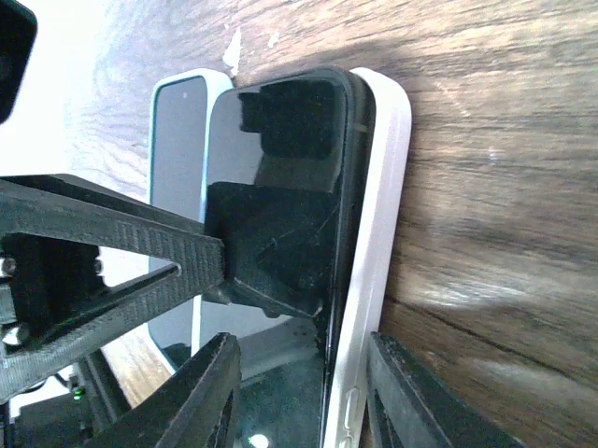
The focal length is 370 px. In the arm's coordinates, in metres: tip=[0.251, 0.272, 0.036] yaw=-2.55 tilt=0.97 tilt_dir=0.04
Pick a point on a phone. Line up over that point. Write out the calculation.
Phone: at (183, 98)
Where the gripper would land: (310, 353)
Offset right in the image ≈ -0.093 m
Offset up in the image ≈ 0.095 m
Image right, in the arm's axes = (cos(yaw), sin(yaw)) = (cos(-2.55), sin(-2.55)) = (-0.830, -0.558)
Image up, in the arm's axes = (-sin(yaw), cos(yaw)) = (0.558, -0.830)
Move = offset right × image right + offset up × image up = -0.093 × (-0.830, -0.558) + 0.095 × (0.558, -0.830) = (0.130, -0.027) m
Target = tip + move = (0.251, 0.272) + (0.130, -0.027) = (0.381, 0.245) m
Length of the move = √(0.130² + (-0.027)²) = 0.133 m
Already lined up (within 0.02 m)? 0.133 ≥ 0.02, so no
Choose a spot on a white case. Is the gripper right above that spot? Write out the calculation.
White case: at (393, 107)
Where the gripper would land: (310, 353)
Offset right in the image ≈ 0.023 m
Offset up in the image ≈ 0.061 m
Image right, in the arm's axes = (cos(yaw), sin(yaw)) = (cos(-2.55), sin(-2.55)) = (-0.830, -0.558)
Image up, in the arm's axes = (-sin(yaw), cos(yaw)) = (0.558, -0.830)
Move = offset right × image right + offset up × image up = 0.023 × (-0.830, -0.558) + 0.061 × (0.558, -0.830) = (0.015, -0.063) m
Target = tip + move = (0.251, 0.272) + (0.015, -0.063) = (0.266, 0.209) m
Length of the move = √(0.015² + (-0.063)²) = 0.065 m
Lined up (within 0.02 m)? 0.065 ≥ 0.02, so no
